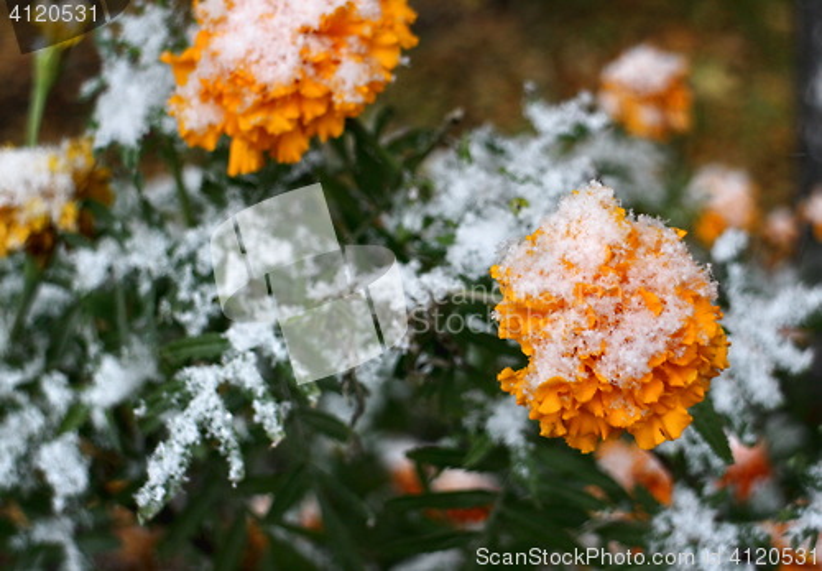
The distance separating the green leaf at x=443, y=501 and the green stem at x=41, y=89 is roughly 6.8 inches.
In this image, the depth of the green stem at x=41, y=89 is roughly 15.0 inches.
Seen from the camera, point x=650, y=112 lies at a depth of 20.0 inches.
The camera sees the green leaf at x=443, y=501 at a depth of 14.5 inches.
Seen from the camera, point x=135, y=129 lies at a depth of 14.0 inches.
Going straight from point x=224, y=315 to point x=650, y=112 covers 8.9 inches.
